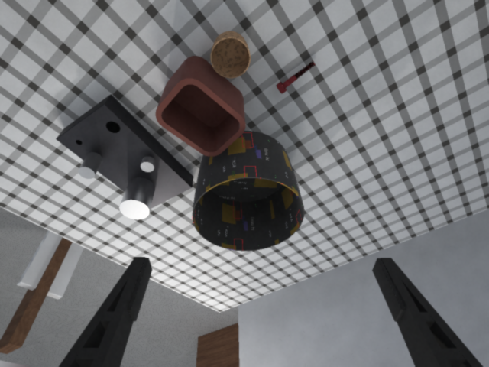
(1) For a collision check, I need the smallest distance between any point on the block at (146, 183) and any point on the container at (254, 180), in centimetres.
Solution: 1
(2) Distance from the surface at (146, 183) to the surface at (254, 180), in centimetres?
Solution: 14
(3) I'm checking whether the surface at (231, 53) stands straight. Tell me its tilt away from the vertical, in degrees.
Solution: 90
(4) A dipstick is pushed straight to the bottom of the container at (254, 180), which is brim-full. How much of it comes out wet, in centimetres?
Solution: 8
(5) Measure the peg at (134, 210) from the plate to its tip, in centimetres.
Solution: 4
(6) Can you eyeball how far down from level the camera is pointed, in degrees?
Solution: 47
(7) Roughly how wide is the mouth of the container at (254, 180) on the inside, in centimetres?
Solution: 12
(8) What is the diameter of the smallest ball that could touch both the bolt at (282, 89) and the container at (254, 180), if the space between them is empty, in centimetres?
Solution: 6
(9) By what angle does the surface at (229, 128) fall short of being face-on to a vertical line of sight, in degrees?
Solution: 90
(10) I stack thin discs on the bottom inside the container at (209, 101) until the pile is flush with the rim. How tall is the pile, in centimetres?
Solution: 5
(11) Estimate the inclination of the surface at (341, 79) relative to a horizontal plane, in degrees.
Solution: 0
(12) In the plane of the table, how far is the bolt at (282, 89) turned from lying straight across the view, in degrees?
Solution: 40
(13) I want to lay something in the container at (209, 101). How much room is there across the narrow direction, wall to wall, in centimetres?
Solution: 5
